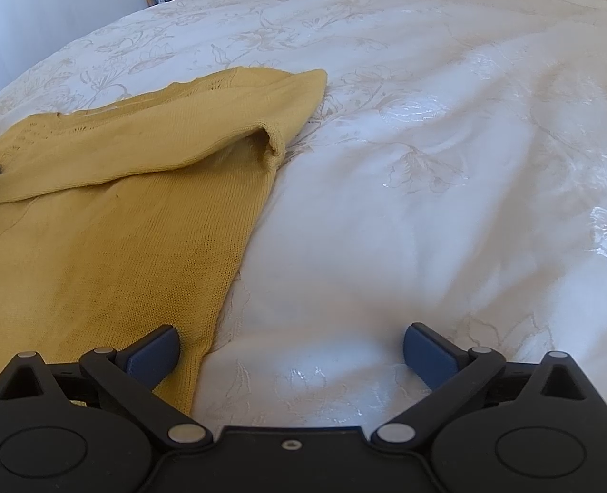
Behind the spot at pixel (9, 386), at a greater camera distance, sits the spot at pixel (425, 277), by 3.3 inches.
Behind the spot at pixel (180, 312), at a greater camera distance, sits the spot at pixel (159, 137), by 4.2 inches.
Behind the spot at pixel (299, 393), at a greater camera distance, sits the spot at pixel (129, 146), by 5.1 inches.
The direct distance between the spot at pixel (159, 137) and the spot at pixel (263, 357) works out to 7.7 inches.
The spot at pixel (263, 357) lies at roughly 4.7 inches from the camera.
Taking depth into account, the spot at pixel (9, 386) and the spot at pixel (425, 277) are 5.9 inches apart.
